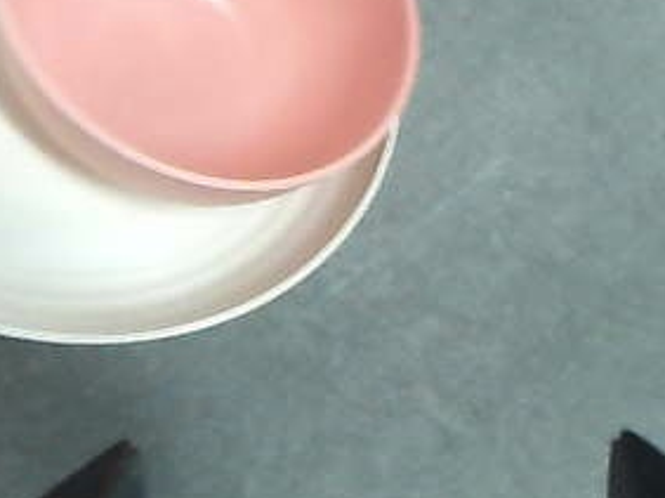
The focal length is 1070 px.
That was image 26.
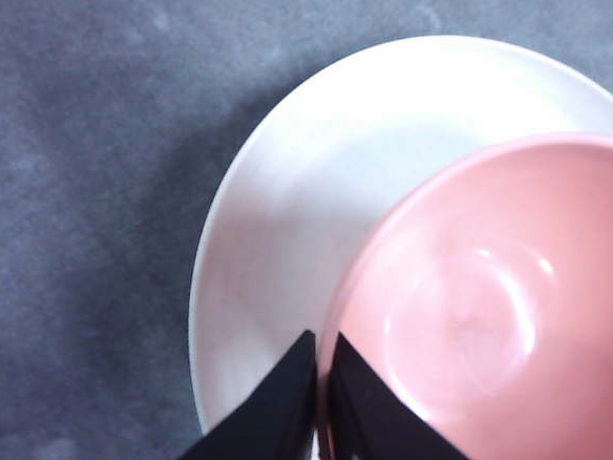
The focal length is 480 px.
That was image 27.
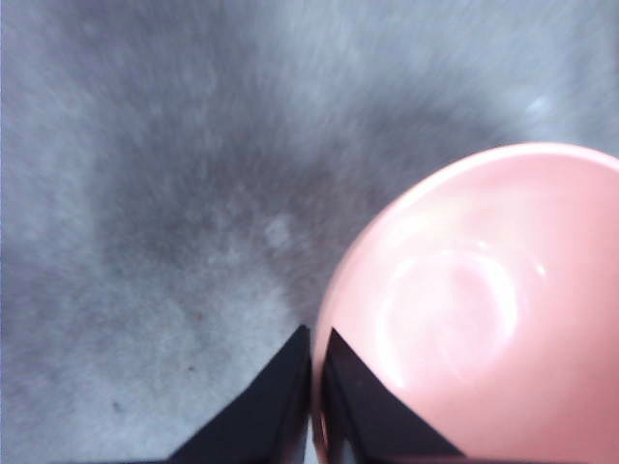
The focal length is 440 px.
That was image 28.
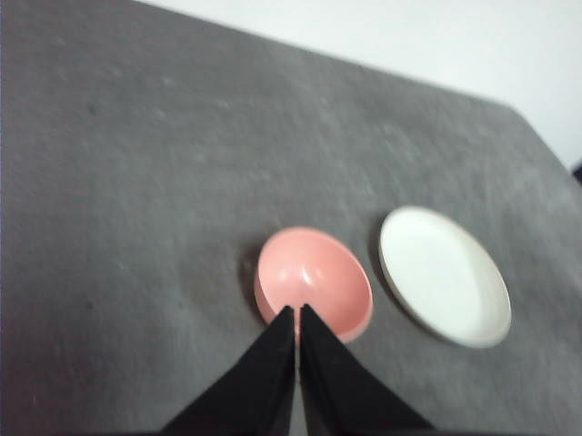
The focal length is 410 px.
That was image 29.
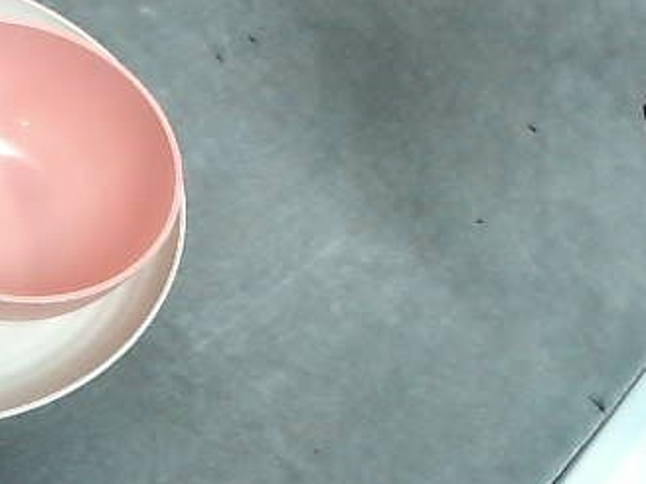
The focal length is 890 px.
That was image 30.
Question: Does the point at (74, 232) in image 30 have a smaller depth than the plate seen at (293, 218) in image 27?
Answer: No

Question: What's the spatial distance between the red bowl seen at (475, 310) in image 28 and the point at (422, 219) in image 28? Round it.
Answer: 4 centimeters

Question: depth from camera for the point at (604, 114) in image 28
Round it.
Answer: 20 centimeters

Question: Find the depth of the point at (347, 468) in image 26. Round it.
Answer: 35 centimeters

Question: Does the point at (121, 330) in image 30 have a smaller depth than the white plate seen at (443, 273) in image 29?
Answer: Yes

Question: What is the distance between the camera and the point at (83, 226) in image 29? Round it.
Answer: 38 centimeters

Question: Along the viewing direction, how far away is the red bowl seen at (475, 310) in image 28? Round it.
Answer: 17 centimeters

